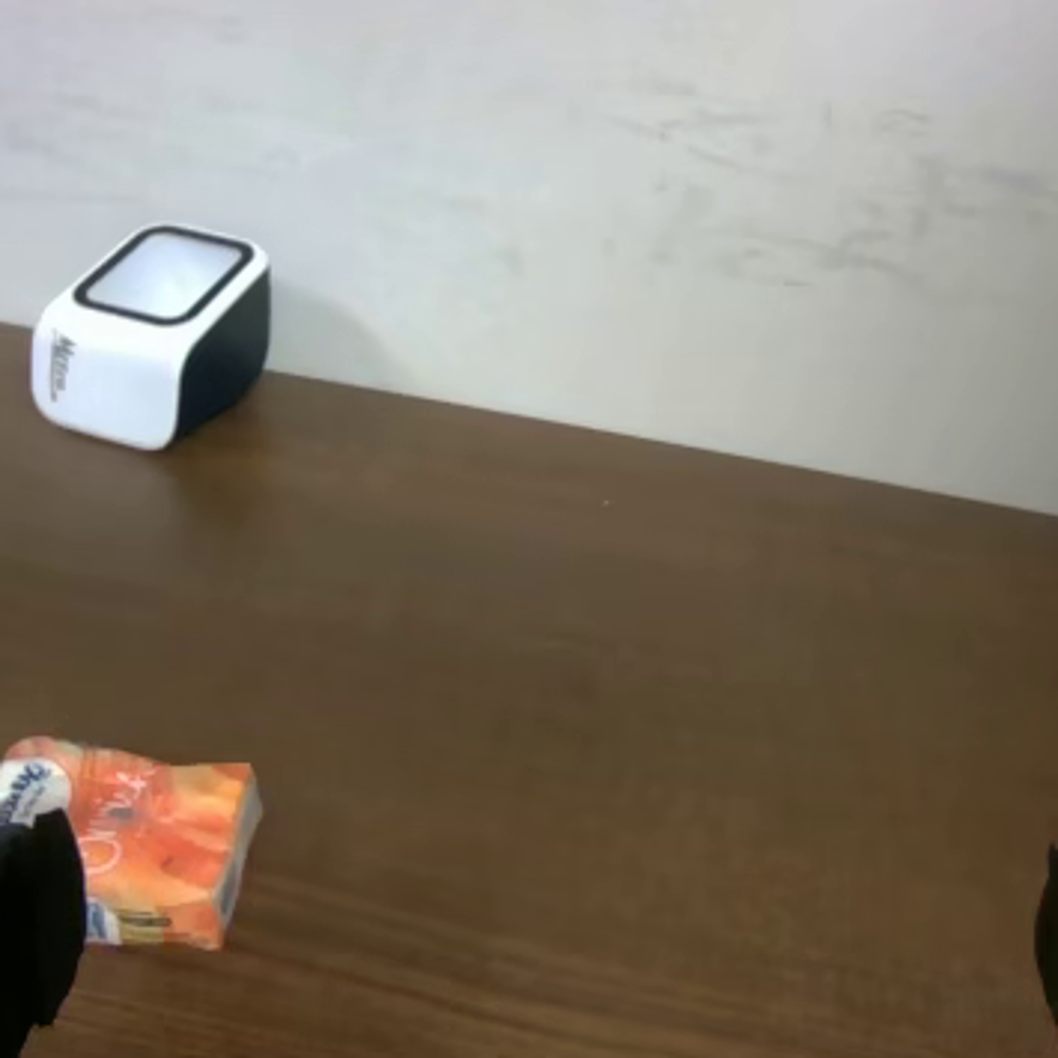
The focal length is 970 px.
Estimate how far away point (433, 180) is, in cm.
57.1
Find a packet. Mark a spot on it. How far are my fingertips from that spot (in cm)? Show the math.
Where the fingertips would meet: pixel (534, 888), depth ≈ 9.5 cm
Packet: pixel (165, 818), depth ≈ 27.6 cm
Forward = object depth − fingertip depth = 27.6 − 9.5 = 18.1 cm
Right of the fingertips ≈ -10.6 cm
Down from the fingertips ≈ 4.7 cm
Total distance = √(forward² + right² + down²) = √(18.1² + (-10.6)² + 4.7²) = 21.5 cm
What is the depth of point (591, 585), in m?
0.465
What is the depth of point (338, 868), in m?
0.302
